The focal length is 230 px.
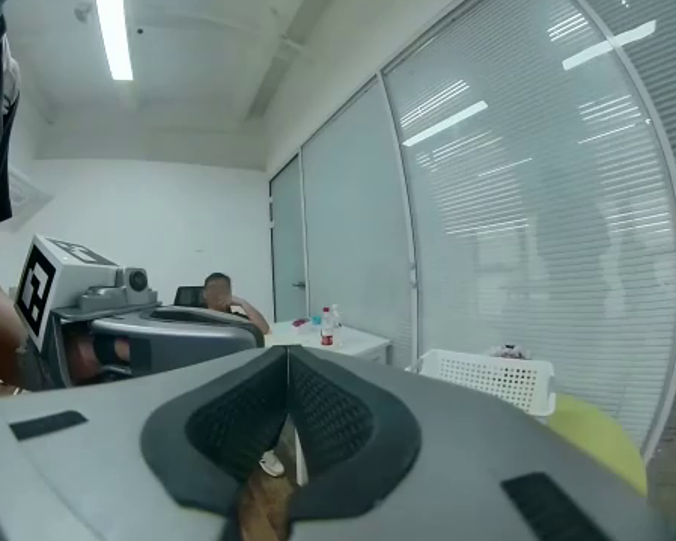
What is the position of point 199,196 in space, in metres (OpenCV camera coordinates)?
(-1.695, -0.888, 2.357)

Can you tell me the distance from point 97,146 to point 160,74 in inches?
48.70

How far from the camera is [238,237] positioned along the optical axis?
104.68 inches

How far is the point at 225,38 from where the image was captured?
142.3cm

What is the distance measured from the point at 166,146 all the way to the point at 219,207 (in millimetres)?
1097

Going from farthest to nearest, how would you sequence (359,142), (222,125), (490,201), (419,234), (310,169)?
(222,125), (310,169), (359,142), (419,234), (490,201)

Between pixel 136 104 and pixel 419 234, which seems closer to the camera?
pixel 419 234

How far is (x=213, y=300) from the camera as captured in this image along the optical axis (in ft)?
4.875

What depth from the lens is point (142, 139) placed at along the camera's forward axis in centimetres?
186.9

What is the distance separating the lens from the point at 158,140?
2000 mm

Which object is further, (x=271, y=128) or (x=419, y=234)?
(x=271, y=128)

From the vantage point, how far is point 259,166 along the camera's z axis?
111.12 inches

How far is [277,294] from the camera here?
2.783 meters

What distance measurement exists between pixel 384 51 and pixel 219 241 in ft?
8.367

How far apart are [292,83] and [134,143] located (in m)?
2.171

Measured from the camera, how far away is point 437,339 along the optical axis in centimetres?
116.4

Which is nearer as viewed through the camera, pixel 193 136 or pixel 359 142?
pixel 359 142

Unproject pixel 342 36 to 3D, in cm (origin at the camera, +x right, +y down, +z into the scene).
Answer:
(15.9, -195.6, 136.7)

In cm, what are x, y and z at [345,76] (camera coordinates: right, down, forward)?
(13.7, -152.0, 144.0)

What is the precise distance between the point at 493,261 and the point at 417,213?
44.6 cm

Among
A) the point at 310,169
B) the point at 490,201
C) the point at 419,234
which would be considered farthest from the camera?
the point at 310,169

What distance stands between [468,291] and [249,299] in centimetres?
242.4

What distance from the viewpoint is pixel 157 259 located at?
2085 millimetres
